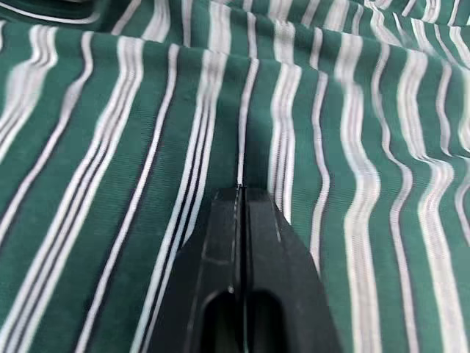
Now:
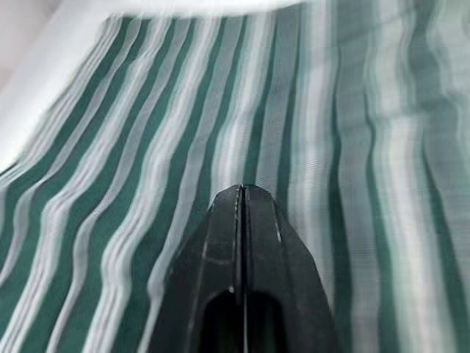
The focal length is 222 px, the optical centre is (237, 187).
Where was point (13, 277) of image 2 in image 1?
out of view
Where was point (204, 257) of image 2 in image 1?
on the gripper
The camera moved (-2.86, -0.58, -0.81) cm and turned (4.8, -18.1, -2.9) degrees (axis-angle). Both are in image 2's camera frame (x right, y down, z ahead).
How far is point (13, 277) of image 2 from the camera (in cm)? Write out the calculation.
Match in image 1: out of view, so can't triangulate
Depth by eye: about 12.9 cm
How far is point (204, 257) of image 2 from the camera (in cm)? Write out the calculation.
Match in image 1: it moves with the camera, so can't triangulate
Depth by eye: about 5.7 cm
